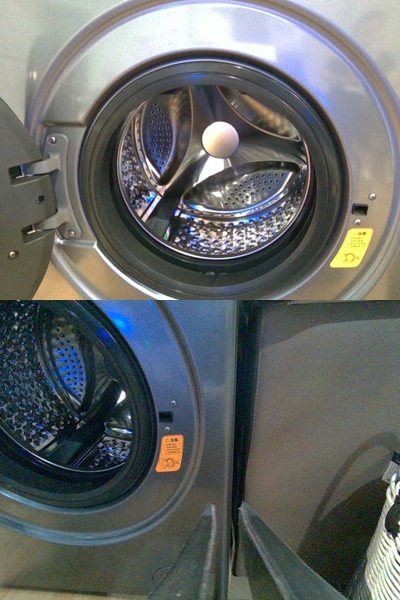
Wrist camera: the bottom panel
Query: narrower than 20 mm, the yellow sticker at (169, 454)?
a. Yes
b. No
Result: b
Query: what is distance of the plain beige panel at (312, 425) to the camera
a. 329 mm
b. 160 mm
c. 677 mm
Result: a
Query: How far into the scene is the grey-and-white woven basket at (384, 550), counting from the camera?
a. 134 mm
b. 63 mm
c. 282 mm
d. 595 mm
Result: c
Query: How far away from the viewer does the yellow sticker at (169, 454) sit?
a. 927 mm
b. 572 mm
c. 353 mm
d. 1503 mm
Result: c
